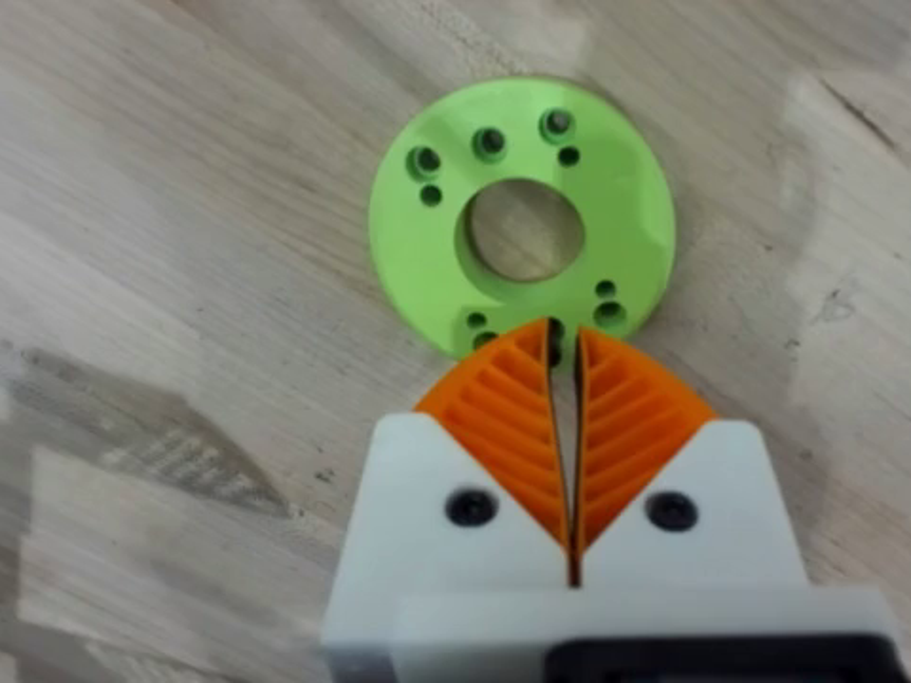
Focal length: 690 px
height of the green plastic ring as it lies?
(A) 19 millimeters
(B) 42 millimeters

(A) 19 millimeters

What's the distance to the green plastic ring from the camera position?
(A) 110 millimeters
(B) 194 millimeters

(B) 194 millimeters

